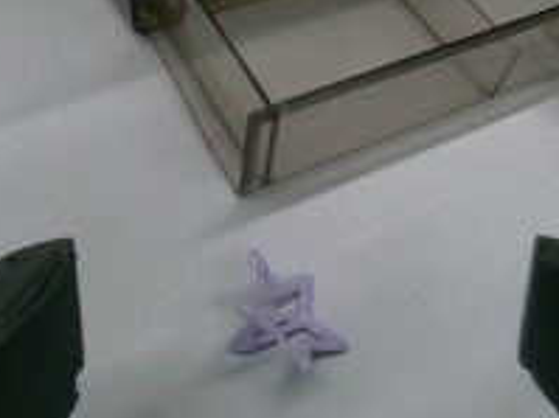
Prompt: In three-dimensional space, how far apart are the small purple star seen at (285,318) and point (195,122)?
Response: My estimate is 2.4 inches.

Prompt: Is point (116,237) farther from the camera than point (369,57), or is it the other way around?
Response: Point (369,57) is more distant.

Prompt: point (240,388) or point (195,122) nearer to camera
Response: Going with point (240,388).

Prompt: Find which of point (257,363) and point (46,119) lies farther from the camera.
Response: Point (46,119) is the more distant one.

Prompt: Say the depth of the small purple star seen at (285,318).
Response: I'd say 5.3 inches.

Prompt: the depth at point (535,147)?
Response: 6.8 inches from the camera.

